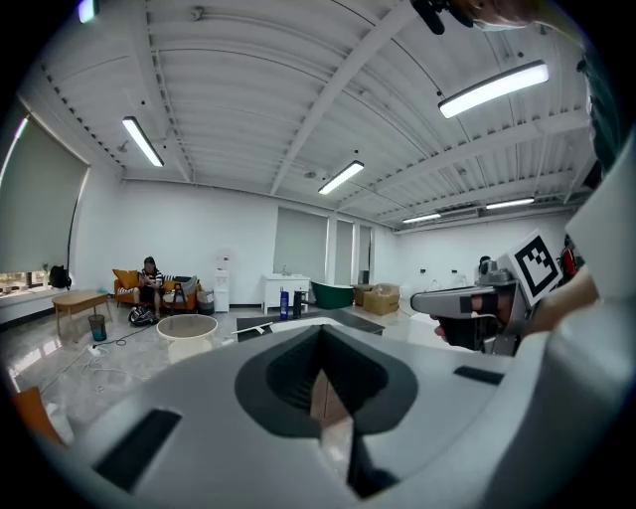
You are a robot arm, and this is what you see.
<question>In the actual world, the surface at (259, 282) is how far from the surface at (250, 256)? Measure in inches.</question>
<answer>24.4in</answer>
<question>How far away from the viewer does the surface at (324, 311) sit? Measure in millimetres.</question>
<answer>1135mm</answer>
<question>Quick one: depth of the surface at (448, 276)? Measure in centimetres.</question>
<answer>397.6cm</answer>
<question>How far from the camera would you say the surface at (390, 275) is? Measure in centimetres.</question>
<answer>538.2cm</answer>
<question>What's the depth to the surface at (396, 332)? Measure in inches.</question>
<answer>88.3in</answer>
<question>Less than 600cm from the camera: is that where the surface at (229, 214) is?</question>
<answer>Yep</answer>
